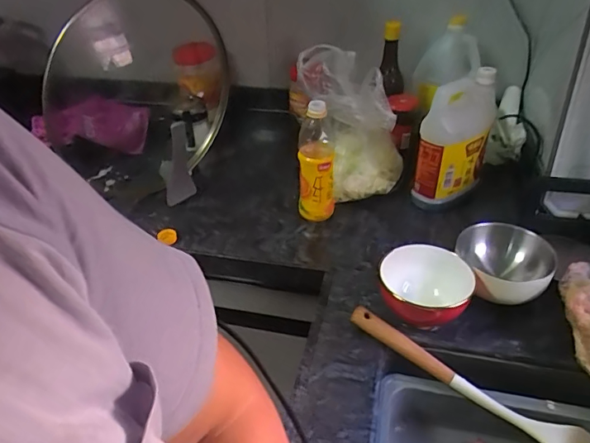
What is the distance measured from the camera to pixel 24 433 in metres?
0.152

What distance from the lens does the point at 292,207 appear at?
2.882ft

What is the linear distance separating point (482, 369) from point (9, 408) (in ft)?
1.974

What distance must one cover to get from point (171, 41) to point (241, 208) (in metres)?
0.546

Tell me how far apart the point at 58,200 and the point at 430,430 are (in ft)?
1.866

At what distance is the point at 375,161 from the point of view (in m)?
0.894

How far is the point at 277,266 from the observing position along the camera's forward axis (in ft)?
2.458

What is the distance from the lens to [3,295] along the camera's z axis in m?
0.168

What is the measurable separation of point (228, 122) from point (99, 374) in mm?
1030

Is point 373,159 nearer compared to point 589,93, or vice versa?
point 589,93

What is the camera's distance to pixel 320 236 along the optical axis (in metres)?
0.802

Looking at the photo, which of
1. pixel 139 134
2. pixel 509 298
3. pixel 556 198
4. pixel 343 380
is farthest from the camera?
pixel 139 134

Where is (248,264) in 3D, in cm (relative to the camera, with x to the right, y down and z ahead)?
(-7.6, 7.1, 76.3)

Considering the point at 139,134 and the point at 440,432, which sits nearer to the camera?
the point at 440,432

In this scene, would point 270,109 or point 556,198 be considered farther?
point 270,109

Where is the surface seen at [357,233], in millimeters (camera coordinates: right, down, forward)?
(110, 21, 821)

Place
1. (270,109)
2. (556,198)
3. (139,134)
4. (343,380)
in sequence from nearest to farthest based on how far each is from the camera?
(343,380) → (556,198) → (139,134) → (270,109)

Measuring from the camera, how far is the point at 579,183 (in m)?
0.727

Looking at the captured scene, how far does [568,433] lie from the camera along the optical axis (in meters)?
0.545

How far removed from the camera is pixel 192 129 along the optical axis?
105.9cm

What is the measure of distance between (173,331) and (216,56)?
918mm

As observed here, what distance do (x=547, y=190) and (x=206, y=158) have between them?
0.696m

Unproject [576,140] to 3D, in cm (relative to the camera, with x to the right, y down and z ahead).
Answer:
(43.0, -12.4, 71.3)
